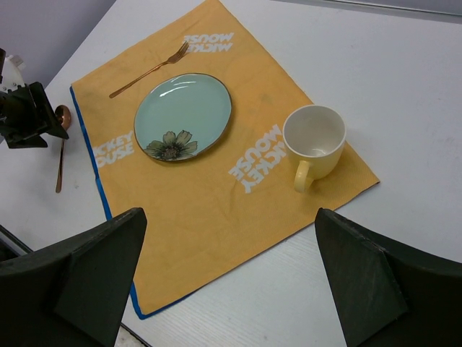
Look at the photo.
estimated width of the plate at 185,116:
19.4 cm
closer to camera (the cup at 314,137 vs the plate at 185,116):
The cup
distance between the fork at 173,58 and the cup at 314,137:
37.8 cm
